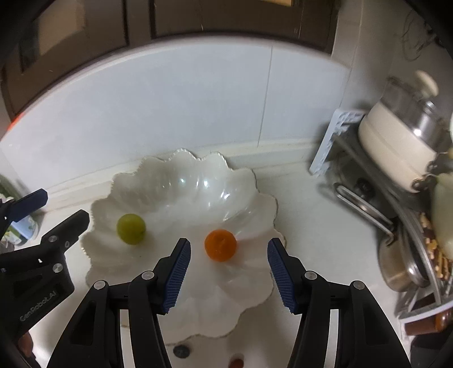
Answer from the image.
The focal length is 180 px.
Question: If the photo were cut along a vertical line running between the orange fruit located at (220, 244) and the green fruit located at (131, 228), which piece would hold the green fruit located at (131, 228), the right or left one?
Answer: Left

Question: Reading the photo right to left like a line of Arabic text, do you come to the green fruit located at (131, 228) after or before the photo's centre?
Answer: After

